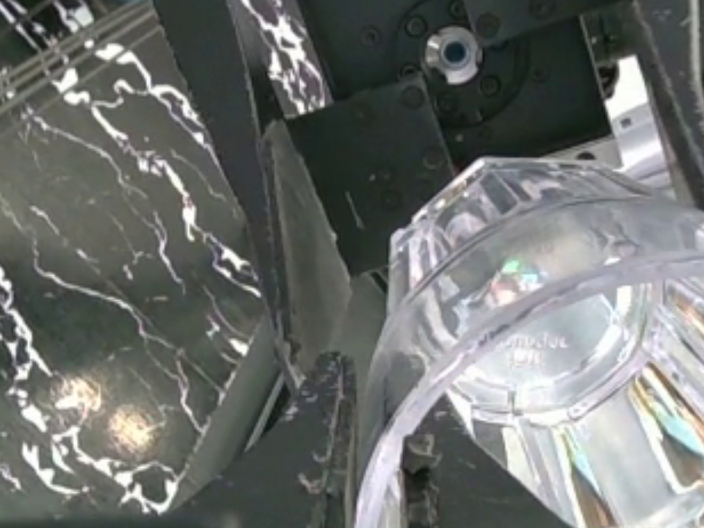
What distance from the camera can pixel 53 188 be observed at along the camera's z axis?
478 mm

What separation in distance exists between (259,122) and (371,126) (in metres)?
0.037

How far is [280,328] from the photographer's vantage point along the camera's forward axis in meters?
0.191

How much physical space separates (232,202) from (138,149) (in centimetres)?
7.4

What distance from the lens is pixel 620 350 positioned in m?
0.196

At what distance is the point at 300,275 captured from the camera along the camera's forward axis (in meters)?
0.205

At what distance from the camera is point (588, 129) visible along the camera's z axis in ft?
0.803

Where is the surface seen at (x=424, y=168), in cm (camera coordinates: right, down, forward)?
(2.0, -2.6, 24.4)

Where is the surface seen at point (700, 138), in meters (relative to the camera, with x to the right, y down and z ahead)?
(0.070, -0.025, 0.175)

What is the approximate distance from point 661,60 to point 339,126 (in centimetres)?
9.2

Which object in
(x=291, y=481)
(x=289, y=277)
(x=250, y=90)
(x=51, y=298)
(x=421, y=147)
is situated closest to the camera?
(x=291, y=481)

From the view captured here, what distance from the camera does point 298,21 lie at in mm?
687

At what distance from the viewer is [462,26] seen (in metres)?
0.243

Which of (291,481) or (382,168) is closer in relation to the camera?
(291,481)

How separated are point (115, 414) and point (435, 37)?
0.991 feet

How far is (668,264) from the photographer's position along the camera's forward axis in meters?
0.130

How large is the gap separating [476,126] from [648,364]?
8.9 centimetres

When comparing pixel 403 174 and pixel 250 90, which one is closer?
pixel 250 90

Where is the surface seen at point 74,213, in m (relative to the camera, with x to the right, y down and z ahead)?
(-0.148, -0.027, 0.484)

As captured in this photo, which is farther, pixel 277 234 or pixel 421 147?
pixel 421 147

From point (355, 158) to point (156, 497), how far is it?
291 millimetres

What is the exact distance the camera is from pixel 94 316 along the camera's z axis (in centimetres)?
47.6

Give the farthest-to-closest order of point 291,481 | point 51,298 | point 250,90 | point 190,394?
point 190,394 → point 51,298 → point 250,90 → point 291,481
